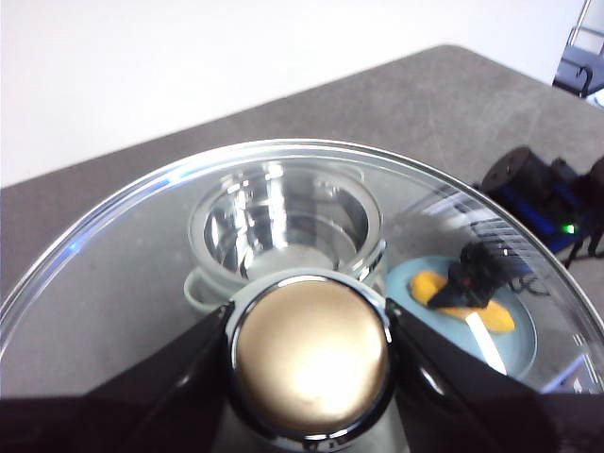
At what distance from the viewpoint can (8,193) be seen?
78.2 centimetres

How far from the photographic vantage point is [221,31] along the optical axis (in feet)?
2.73

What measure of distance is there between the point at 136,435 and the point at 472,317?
525 millimetres

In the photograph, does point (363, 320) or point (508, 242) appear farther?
point (508, 242)

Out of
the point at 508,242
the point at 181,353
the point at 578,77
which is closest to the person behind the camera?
the point at 181,353

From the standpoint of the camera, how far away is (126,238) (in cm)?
20.8

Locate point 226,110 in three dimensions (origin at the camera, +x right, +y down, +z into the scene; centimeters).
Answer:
(-18.4, -26.0, 95.7)

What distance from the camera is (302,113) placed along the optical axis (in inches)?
36.90

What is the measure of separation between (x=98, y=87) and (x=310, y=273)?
0.81 meters

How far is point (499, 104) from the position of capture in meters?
0.94

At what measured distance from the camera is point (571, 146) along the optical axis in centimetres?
82.7

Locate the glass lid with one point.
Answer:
[124, 256]

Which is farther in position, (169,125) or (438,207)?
(169,125)

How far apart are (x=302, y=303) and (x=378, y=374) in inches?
1.00

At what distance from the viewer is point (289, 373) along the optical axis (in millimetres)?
102

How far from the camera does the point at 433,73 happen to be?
41.27 inches

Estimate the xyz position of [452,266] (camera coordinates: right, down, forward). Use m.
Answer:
(0.178, 0.049, 0.534)

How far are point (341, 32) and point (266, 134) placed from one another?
0.31 m
